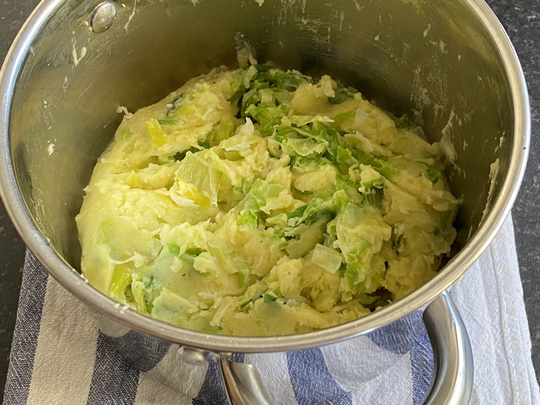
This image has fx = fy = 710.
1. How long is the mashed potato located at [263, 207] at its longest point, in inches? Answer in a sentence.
I make the mashed potato located at [263, 207] about 7.5 inches.
